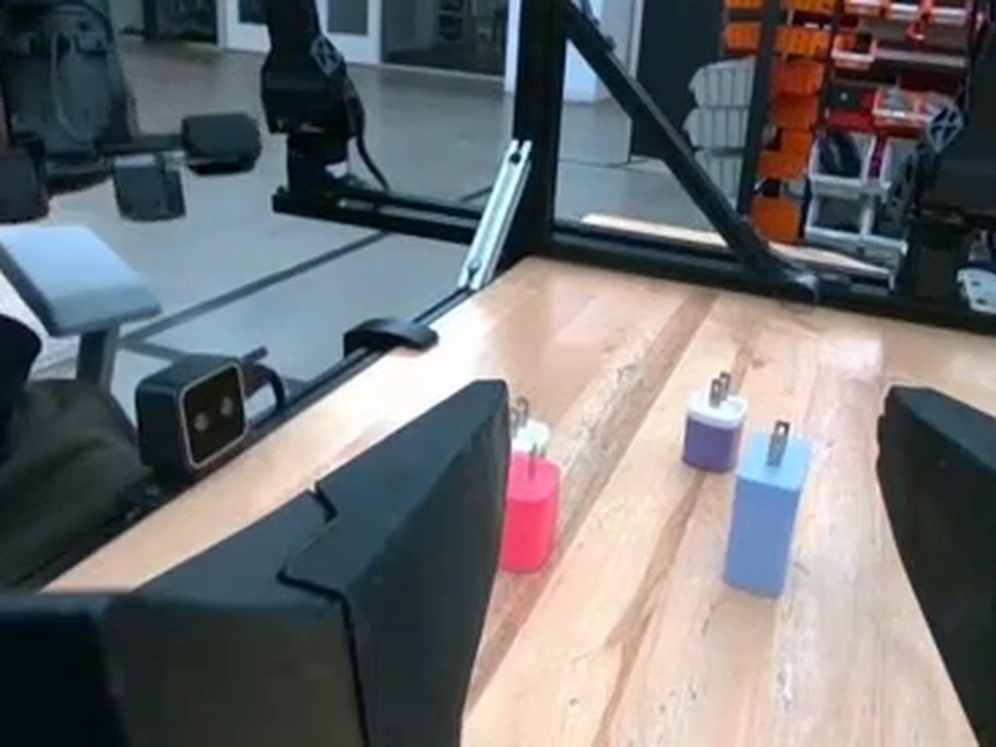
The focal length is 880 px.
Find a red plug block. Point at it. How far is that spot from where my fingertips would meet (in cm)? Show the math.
Where the fingertips would meet: at (688, 413), depth ≈ 10.9 cm
Red plug block: at (531, 491), depth ≈ 38.6 cm
Forward = object depth − fingertip depth = 38.6 − 10.9 = 27.7 cm
Right of the fingertips ≈ -4.2 cm
Down from the fingertips ≈ 8.1 cm
Total distance = √(forward² + right² + down²) = √(27.7² + (-4.2)² + 8.1²) = 29.2 cm
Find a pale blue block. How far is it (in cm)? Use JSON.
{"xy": [767, 485], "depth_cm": 37.4}
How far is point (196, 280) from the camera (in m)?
2.65
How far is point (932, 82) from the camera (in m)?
2.29
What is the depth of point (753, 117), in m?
2.43
